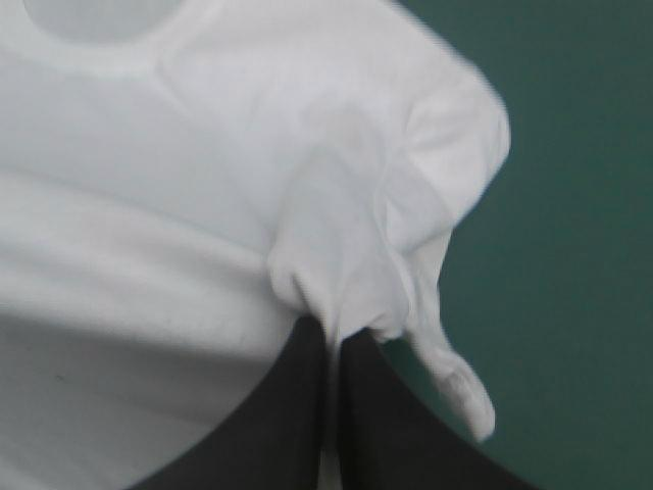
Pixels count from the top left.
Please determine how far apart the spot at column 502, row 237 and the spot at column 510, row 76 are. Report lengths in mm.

102

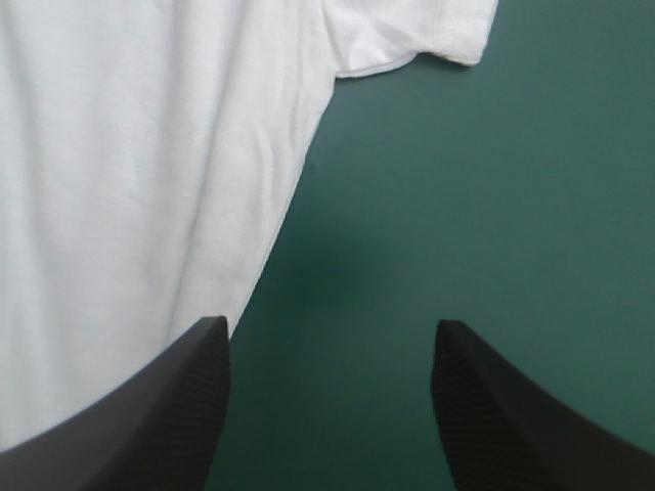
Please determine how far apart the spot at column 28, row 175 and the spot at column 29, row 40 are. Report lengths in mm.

52

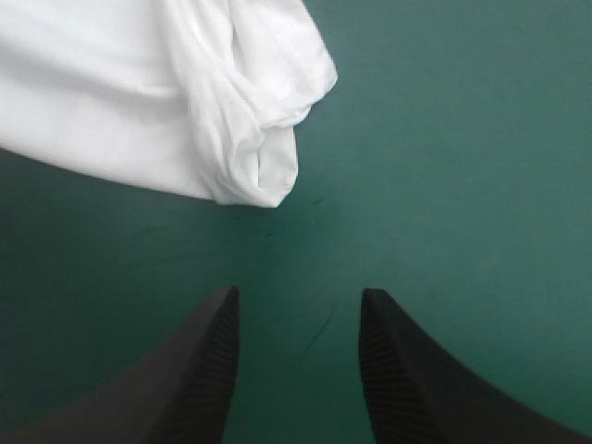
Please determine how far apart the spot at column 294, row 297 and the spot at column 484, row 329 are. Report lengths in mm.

110

